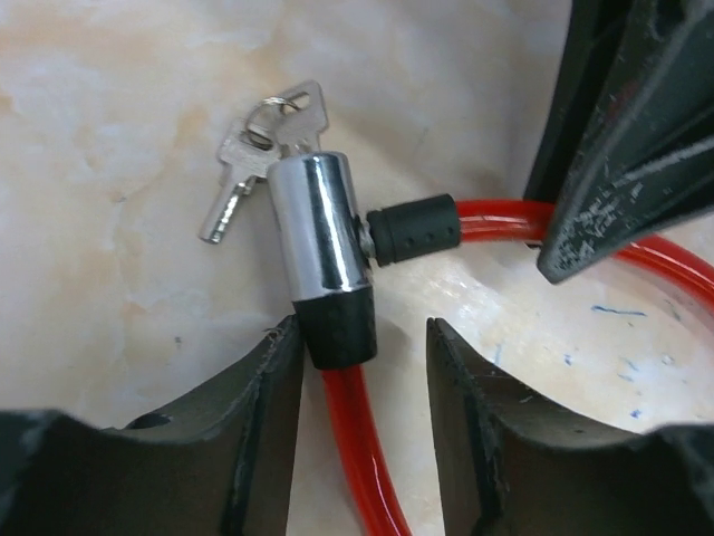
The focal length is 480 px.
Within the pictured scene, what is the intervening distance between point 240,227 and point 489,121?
99 millimetres

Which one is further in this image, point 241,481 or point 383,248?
point 383,248

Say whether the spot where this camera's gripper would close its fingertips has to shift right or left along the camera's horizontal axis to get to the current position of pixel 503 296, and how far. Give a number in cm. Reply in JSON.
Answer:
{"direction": "right", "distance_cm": 5.0}

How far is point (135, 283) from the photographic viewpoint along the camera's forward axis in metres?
0.146

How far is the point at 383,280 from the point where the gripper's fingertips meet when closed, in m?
0.021

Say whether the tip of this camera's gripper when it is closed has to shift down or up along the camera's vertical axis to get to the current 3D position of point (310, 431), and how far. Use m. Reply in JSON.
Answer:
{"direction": "down", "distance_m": 0.033}

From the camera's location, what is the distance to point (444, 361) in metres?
0.114

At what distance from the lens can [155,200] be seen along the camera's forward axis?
0.150 meters

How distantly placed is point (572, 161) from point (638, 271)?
0.236 ft

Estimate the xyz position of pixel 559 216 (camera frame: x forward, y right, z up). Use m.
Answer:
(0.139, 0.059, 0.015)

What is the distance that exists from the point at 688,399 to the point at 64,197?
0.234 m

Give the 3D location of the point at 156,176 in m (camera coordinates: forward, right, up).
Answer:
(0.151, -0.062, 0.028)

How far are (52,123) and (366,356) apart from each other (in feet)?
0.385

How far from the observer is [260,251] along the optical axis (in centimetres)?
15.5

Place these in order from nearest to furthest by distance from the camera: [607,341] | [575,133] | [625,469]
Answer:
[625,469] → [575,133] → [607,341]

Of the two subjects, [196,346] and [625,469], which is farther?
[196,346]

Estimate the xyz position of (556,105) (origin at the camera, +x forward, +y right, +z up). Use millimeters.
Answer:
(139, 58, 48)

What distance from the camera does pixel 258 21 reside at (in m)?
0.163

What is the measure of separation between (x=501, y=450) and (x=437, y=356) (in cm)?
5.7

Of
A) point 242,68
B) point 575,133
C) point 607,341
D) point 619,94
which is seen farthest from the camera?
point 607,341

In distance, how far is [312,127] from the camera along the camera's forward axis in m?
0.159

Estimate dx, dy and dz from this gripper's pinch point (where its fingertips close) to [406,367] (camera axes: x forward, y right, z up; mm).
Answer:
(13, 14, -14)

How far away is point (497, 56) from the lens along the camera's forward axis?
18.1 cm

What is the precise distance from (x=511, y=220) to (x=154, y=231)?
109mm

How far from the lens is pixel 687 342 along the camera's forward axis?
0.188 m

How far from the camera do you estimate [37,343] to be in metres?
0.139

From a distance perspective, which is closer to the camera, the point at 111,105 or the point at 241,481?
the point at 241,481
